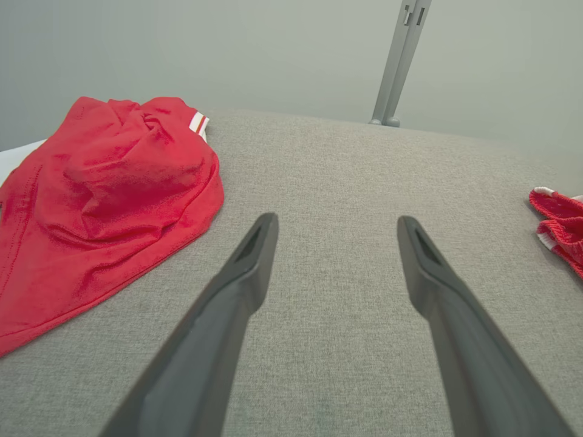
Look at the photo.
Q1. Where in the image can you see the pale wall? (Use 'n/a' if it's out of view.)
A1. (x=180, y=48)

Q2. If you stretched a string from the surface at (x=555, y=22) straight to the surface at (x=43, y=107), how long would it be?
A2. 1176 mm

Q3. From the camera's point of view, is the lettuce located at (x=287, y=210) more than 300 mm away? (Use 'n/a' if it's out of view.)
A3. n/a

Q4. The can located at (x=310, y=198) and the surface at (x=26, y=345): which of them is farther from the lens? (Use 'n/a' if it's out of view.)
A4. n/a

